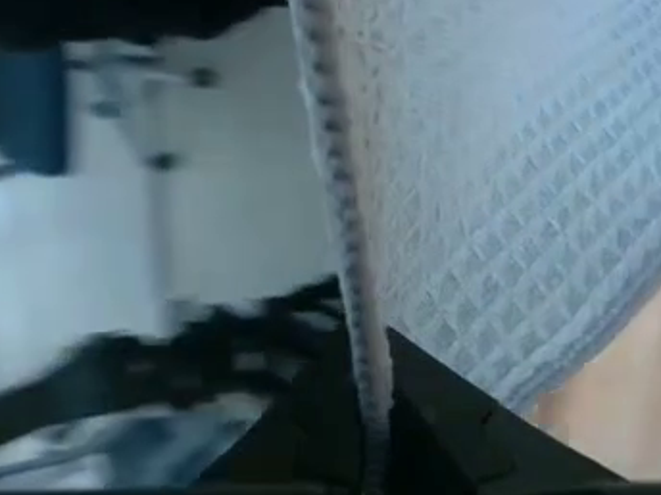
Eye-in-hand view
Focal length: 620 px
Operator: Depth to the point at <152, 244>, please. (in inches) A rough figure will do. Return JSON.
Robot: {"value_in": 91}
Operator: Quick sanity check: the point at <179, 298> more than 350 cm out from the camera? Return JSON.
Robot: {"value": false}
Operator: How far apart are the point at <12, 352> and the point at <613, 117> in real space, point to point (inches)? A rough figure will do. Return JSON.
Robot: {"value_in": 147}
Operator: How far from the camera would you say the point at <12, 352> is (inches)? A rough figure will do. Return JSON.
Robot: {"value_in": 133}
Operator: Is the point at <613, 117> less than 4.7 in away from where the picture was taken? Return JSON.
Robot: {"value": false}
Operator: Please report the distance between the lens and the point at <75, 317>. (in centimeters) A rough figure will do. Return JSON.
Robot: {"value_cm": 286}
